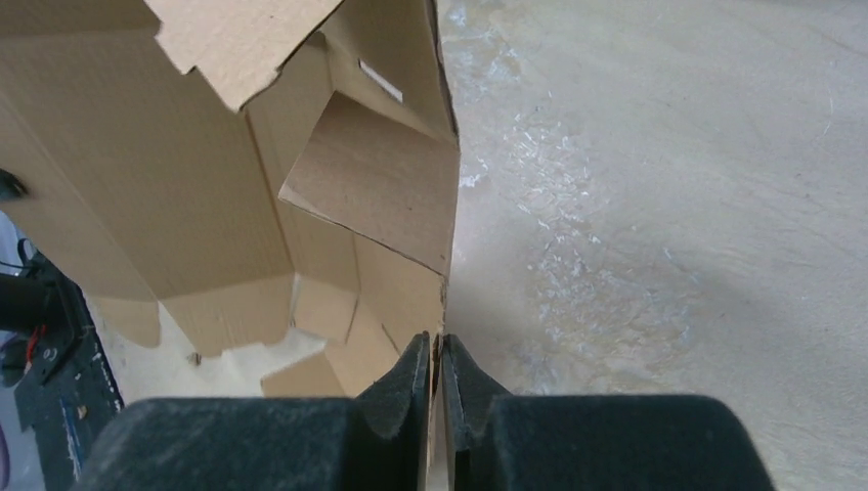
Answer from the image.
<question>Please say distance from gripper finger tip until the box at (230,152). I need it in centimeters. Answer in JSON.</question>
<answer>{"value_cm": 14}</answer>
